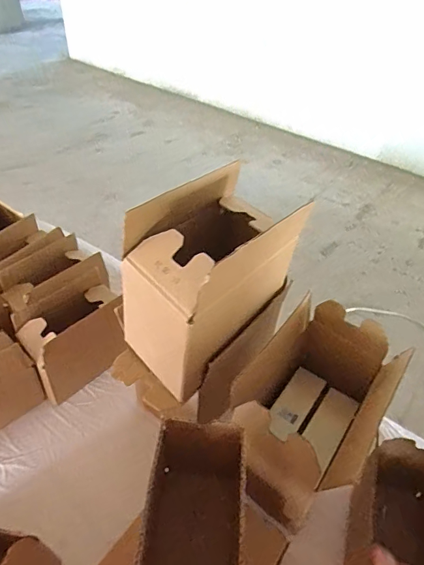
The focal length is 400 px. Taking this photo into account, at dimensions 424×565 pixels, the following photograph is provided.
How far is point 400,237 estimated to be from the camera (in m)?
2.49

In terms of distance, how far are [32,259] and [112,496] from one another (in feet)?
1.43

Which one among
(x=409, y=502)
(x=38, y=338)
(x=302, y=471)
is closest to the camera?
(x=302, y=471)

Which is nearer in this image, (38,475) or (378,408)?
(378,408)

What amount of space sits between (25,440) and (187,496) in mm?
319

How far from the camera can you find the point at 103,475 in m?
0.61

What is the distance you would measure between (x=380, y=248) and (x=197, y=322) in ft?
7.12

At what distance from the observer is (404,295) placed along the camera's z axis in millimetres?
2019

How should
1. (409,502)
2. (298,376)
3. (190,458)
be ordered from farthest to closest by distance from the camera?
(298,376) → (409,502) → (190,458)

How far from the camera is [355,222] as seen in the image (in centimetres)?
258.7

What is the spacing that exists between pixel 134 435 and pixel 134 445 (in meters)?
0.02

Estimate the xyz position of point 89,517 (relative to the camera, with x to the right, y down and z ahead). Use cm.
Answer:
(-17.3, 33.1, 57.0)

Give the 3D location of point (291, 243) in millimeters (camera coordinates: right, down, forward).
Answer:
(109, -54, 552)

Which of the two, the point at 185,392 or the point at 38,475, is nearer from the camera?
the point at 185,392

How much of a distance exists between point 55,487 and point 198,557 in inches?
10.57

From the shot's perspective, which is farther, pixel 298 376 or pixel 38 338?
pixel 298 376

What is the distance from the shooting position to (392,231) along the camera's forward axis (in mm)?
2551

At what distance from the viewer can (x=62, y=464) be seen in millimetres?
634

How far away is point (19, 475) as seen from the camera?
626mm

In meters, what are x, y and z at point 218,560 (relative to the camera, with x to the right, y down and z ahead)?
(0.007, 0.309, 0.447)

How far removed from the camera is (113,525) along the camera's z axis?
0.56 meters

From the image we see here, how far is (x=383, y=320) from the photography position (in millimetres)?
1846

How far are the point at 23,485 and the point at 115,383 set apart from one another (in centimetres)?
20.8
